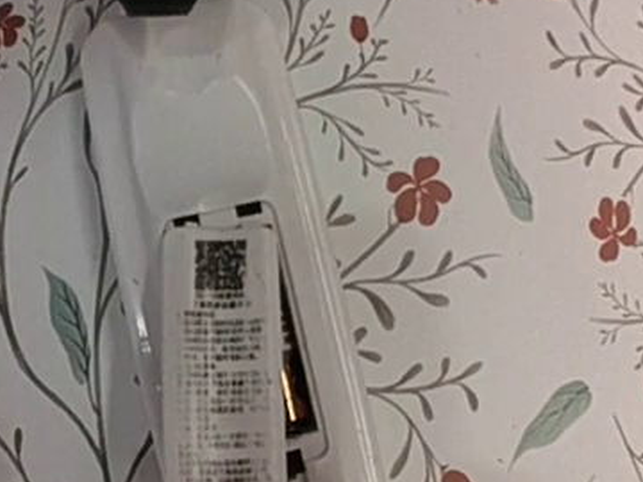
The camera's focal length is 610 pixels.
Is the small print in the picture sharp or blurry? Blurry
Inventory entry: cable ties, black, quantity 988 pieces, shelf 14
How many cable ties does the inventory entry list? 988 pieces
Are the camera and the spot at pixel (x=31, y=288) separated by more than 7 cm? Write 1 for yes and 0 for no. 1
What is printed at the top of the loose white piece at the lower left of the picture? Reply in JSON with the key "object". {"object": "QR code"}
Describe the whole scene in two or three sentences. A long white plastic device, which looks like a remote control, lies on a pale surface patterned with red flowers and green and grey leaves. Its labelled cover is out of place, partly exposing a dark compartment with something shiny and copper-coloured inside.
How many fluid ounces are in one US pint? There are 16 US fluid ounces in one US pint.
How much further from the camera does the spot at pixel (x=379, y=18) appear to be than the battery at (x=299, y=375)? Answer in centimetres. Round it. Number only. 4
